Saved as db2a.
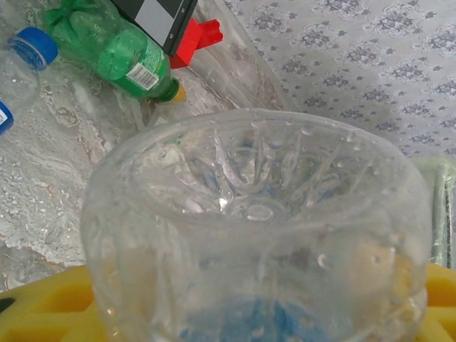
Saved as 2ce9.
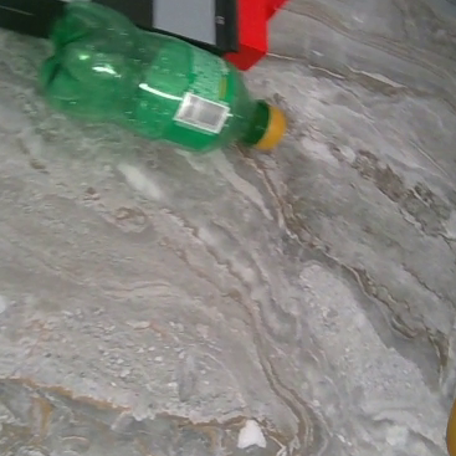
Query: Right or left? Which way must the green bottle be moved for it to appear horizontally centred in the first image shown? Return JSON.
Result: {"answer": "right"}
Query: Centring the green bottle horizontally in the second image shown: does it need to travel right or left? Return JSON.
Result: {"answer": "right"}
